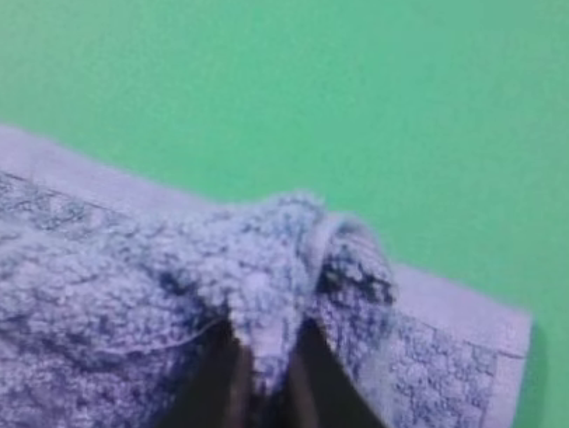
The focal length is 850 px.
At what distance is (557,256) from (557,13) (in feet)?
0.231

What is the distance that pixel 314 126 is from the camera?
22.7 cm

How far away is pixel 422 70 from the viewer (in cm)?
23.5

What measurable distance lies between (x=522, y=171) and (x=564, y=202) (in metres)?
0.013

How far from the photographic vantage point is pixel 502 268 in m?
0.221

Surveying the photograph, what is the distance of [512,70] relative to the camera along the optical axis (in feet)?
0.782

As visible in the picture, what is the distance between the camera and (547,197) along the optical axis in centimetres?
22.9

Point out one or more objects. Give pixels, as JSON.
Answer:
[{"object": "towel", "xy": [28, 313]}]

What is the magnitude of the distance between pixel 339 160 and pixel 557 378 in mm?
77

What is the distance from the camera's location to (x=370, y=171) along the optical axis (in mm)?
225

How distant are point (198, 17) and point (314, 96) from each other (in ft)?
0.126

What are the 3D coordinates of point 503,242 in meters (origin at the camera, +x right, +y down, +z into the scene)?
(0.057, 0.007, 0.223)

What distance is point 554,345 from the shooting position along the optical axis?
8.55 inches

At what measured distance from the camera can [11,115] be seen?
0.713ft

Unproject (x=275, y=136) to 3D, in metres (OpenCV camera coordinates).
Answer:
(-0.002, -0.020, 0.225)
